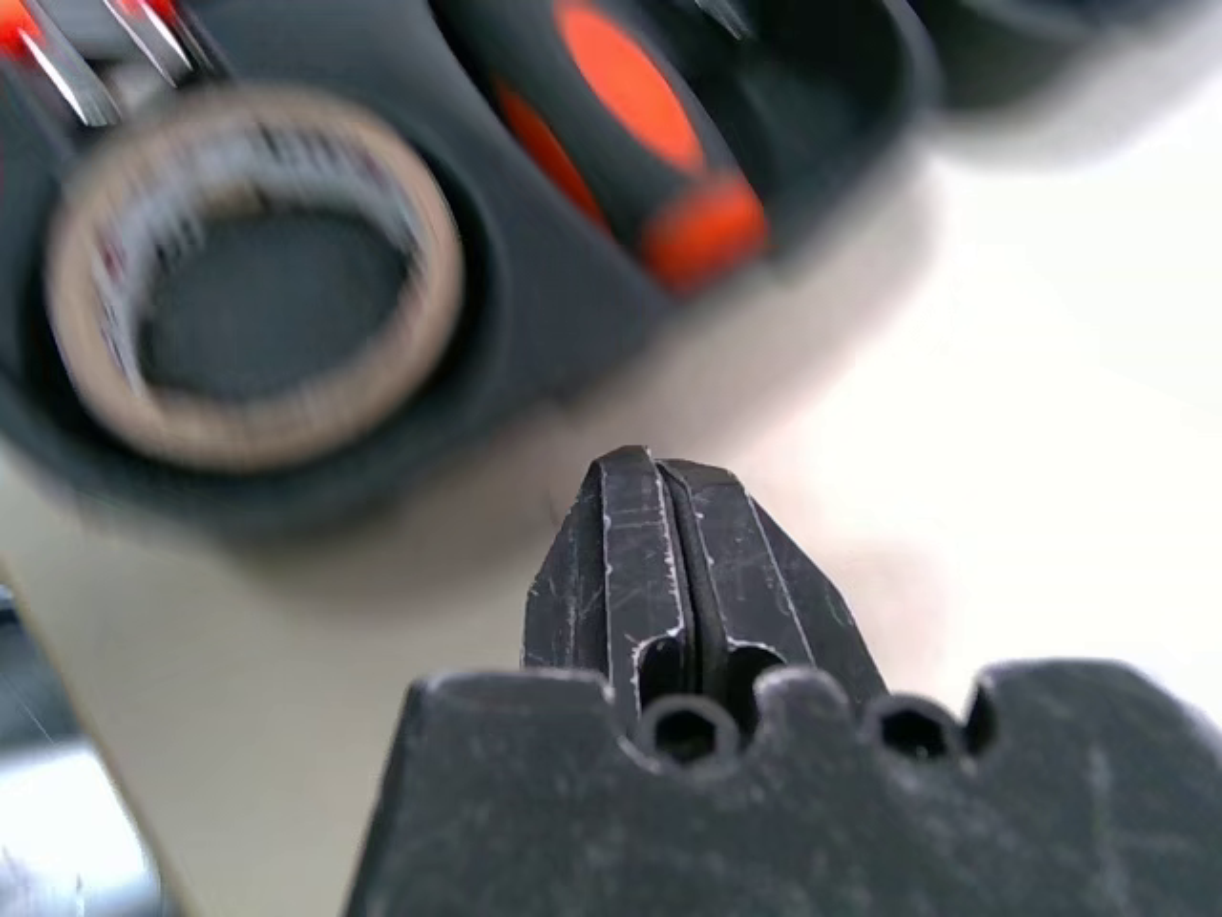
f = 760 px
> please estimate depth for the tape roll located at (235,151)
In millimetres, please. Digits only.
119
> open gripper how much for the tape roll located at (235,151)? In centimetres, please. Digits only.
5.9
